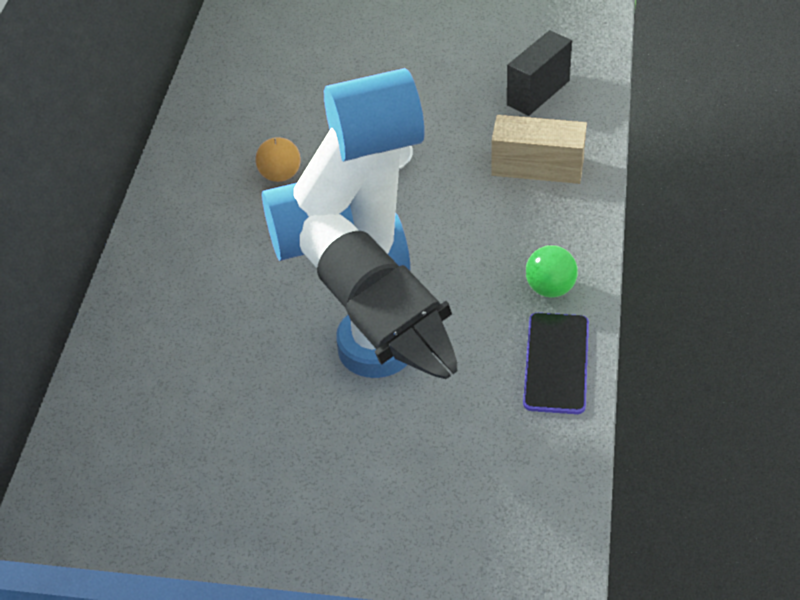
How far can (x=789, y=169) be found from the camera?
296.3cm

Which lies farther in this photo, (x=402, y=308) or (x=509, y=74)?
(x=509, y=74)

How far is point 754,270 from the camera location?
9.075ft

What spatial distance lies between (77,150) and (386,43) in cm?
57.4

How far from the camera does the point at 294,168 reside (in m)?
1.908

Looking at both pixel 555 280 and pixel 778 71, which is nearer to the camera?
pixel 555 280

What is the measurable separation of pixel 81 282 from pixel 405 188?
1.533ft

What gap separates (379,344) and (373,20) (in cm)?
101.5

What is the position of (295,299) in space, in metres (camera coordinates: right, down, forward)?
(-0.138, -0.001, 1.779)

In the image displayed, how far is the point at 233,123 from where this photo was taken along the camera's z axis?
202.5 cm

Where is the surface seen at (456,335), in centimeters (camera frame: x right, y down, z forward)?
(7.2, 4.5, 172.5)

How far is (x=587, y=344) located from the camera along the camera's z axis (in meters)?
1.697

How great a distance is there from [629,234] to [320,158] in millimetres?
1598

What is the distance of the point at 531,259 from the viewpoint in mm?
1736

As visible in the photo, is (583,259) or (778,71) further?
(778,71)

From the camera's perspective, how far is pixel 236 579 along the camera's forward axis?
59.05 inches

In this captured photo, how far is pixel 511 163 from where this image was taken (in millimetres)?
1899
